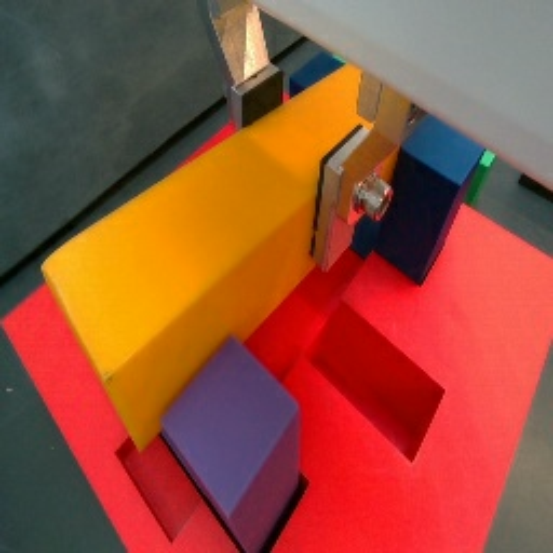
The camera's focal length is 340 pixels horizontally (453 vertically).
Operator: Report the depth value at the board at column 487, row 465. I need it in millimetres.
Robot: 147 mm
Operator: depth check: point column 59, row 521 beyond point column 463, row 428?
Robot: yes
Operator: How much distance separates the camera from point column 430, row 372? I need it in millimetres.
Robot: 167 mm
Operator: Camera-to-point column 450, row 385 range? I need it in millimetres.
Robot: 164 mm
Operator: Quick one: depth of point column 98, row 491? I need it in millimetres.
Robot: 146 mm
